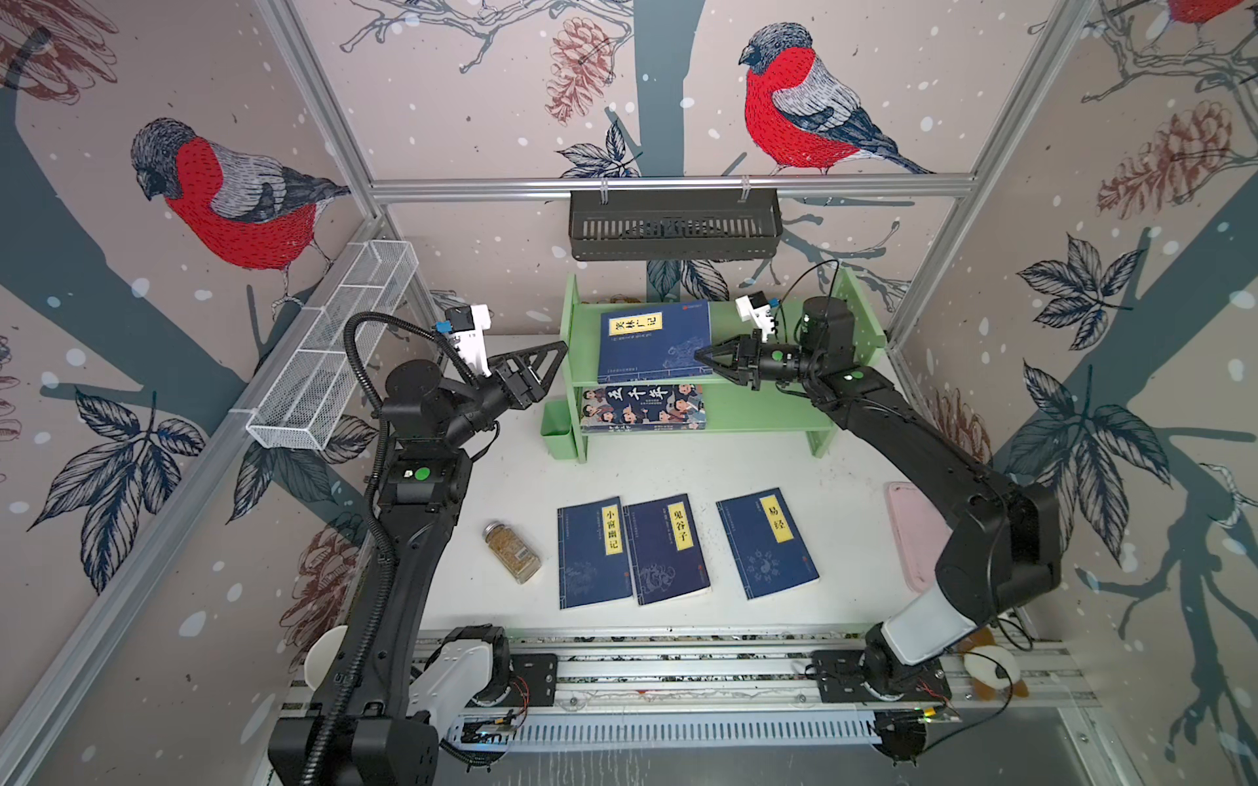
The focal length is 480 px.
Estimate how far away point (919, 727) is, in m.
0.712
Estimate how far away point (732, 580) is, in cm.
84.4
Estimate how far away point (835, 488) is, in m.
0.964
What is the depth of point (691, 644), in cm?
80.0
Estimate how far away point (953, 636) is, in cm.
54.3
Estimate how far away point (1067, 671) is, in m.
0.757
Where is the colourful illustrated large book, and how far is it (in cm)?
(622, 407), 90.4 cm
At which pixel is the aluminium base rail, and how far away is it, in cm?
(687, 686), 74.8 cm
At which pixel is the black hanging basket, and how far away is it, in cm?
(599, 228), 94.8 cm
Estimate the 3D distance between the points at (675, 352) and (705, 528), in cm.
36.3
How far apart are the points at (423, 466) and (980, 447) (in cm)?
101.7
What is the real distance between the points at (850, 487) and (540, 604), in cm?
63.8
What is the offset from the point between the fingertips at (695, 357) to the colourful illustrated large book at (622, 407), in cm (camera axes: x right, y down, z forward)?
-12.2, 8.9, 15.5
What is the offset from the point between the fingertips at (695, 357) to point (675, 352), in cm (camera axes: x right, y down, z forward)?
-3.0, -0.8, 1.0
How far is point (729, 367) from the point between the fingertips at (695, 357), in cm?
6.5
